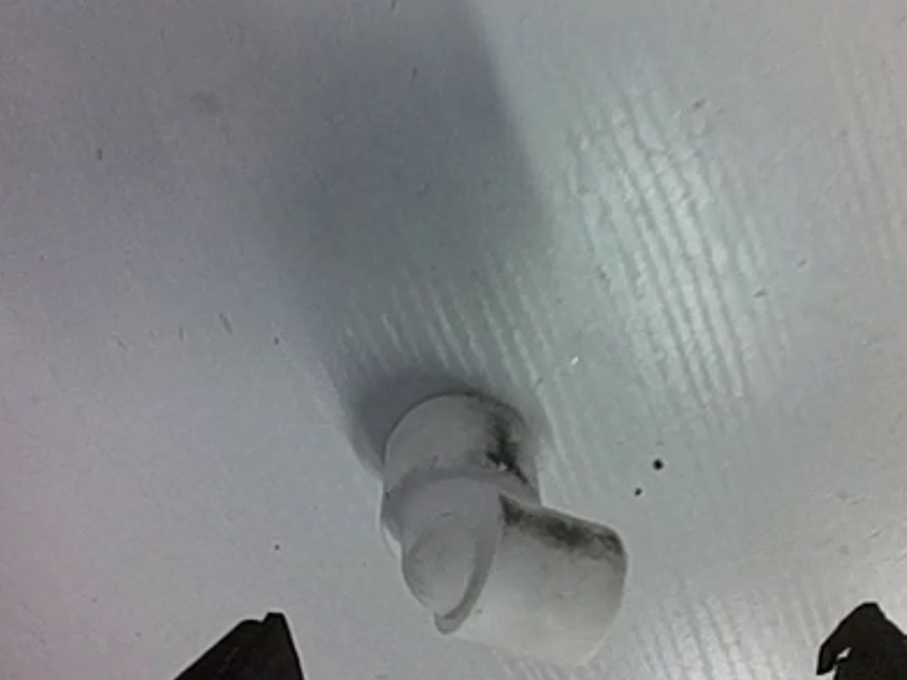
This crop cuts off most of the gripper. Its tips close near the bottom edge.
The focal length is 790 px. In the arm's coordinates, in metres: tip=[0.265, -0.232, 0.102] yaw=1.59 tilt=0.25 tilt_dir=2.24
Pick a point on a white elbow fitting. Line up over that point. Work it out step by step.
White elbow fitting: at (490, 532)
Spot straight below the gripper: (495, 358)
Error right in the image ≈ -0.007 m
Error up in the image ≈ -0.017 m
Image right, in the arm's axes = (cos(yaw), sin(yaw)) = (cos(1.59), sin(1.59)) = (-0.019, 1.000)
Image up, in the arm's axes = (-sin(yaw), cos(yaw)) = (-1.000, -0.019)
Move = error right × image right + error up × image up = -0.007 × (-0.019, 1.000) + (-0.017) × (-1.000, -0.019) = (0.017, -0.007) m
Goal = tip + move = (0.265, -0.232) + (0.017, -0.007) = (0.282, -0.239) m
Length of the move = √(0.017² + (-0.007)²) = 0.018 m
Already lined up (within 0.02 m)? 0.018 < 0.02, so yes
